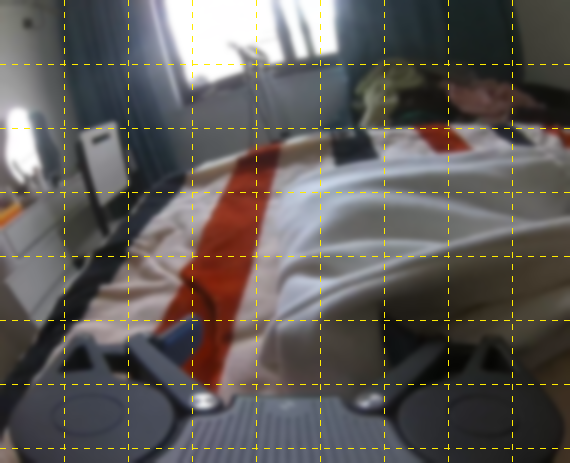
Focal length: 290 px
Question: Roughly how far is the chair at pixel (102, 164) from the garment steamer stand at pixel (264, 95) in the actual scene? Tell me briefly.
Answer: Somewhere around 1.00 m.

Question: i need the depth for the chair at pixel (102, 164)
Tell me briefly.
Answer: Around 1.15 m.

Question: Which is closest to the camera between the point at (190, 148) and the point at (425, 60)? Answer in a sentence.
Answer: The closer one is the point at (425, 60).

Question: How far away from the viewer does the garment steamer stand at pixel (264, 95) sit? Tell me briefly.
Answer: Looks like 1.58 m.

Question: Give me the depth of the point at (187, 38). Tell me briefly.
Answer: 1.57 m.

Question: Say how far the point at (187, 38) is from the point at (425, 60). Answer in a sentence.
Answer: The distance is about 1.56 m.

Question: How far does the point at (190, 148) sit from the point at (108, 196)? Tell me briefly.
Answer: roughly 0.78 m

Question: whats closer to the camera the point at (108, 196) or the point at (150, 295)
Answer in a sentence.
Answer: The nearer one is the point at (150, 295).

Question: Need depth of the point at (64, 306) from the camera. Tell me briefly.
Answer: Estimated at 0.30 m.

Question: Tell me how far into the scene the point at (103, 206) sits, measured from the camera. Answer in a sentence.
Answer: It's roughly 1.16 m from the lens.

